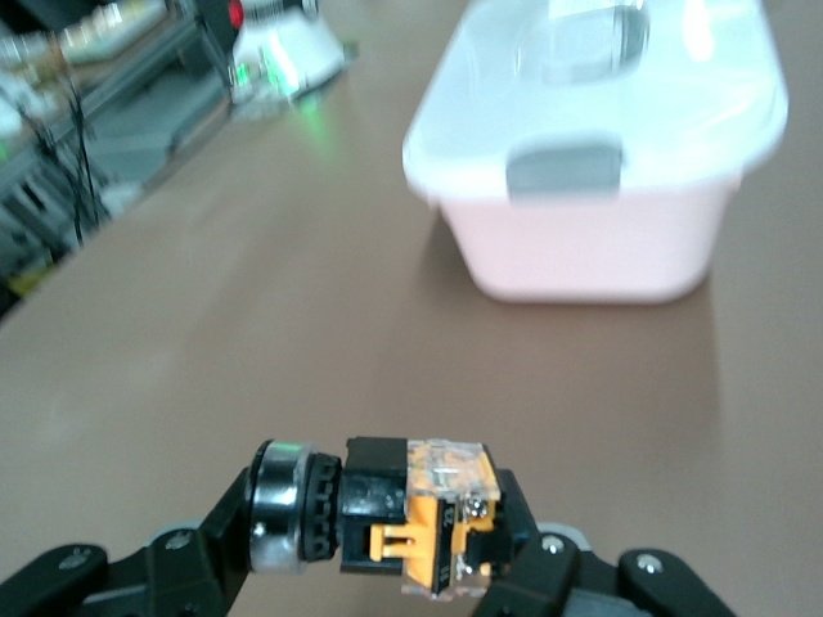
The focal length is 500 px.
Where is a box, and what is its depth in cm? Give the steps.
Location: (587, 134)
Edge pixels: (404, 151), (772, 151)
Size in pixels = 772 − 404 = 368 px
Actual size ≈ 23.2 cm
Depth = focal length × actual size / size in pixels = 500 × 23.2 / 368 = 31.5 cm
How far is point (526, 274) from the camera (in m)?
0.409
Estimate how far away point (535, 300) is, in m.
0.431
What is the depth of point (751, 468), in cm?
30.0
